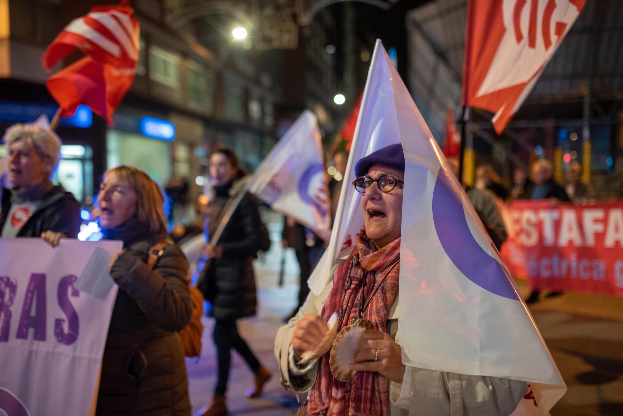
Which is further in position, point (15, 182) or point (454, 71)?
point (454, 71)

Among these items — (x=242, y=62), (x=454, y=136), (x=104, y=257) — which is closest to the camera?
(x=104, y=257)

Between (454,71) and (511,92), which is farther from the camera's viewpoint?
(454,71)

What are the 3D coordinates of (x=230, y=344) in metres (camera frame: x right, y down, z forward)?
(-0.67, 1.13, 3.75)

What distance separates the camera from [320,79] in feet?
163

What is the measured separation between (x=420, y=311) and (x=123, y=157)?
1867 cm

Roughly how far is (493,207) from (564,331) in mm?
2280

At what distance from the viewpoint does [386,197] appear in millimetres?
1695

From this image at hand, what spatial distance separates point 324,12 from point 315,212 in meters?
39.5

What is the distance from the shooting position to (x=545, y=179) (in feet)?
22.4

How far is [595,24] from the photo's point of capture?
12914 mm

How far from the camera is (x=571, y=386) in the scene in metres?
3.73

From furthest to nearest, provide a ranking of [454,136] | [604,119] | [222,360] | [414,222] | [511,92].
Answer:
1. [604,119]
2. [454,136]
3. [222,360]
4. [511,92]
5. [414,222]

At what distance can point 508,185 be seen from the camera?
1828 centimetres

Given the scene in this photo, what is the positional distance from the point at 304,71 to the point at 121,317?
3734 centimetres

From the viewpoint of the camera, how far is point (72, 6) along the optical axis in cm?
1468

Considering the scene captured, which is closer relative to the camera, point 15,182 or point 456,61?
point 15,182

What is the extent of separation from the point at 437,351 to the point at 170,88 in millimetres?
21473

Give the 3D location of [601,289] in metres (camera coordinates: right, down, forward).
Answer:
(3.45, 0.97, 5.41)

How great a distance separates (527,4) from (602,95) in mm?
13251

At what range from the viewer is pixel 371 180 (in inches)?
68.7

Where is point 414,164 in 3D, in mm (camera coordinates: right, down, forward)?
(326, -137, 1439)

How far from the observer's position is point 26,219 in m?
2.71
